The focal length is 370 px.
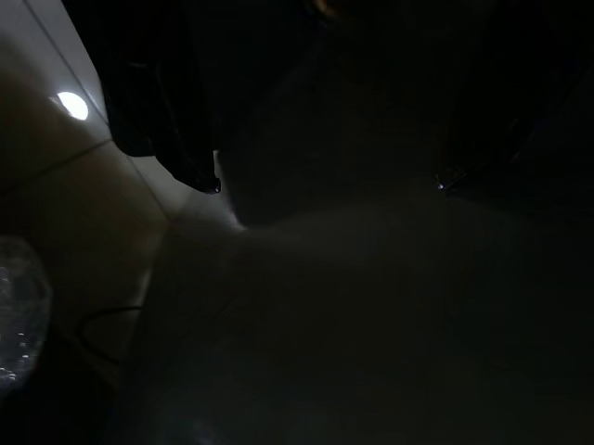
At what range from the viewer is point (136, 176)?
0.676 m

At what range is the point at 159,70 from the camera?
67mm

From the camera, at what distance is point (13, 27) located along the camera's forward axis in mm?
554

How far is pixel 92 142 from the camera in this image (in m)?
0.634

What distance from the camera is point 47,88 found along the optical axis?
0.588 m

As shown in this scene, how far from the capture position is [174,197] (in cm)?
70.0

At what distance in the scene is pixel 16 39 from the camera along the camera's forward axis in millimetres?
559
